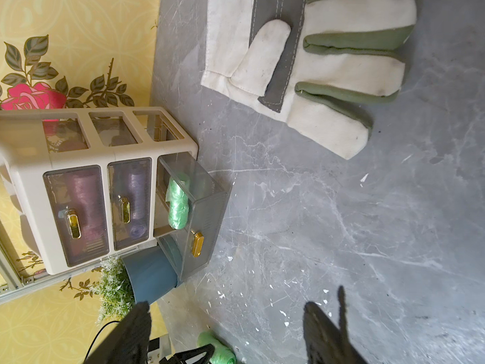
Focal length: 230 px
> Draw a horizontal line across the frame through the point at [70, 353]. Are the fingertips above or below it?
above
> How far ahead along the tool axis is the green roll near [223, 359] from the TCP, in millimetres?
190 mm
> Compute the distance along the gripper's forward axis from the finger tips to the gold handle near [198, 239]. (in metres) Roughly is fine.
0.23 m
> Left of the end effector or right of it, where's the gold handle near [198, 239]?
left
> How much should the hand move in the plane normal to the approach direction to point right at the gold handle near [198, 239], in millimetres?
left 37 mm, down 152 mm
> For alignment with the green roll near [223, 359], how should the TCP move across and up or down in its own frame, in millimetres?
right 4 mm, down 387 mm
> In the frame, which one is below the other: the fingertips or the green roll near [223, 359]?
the green roll near [223, 359]
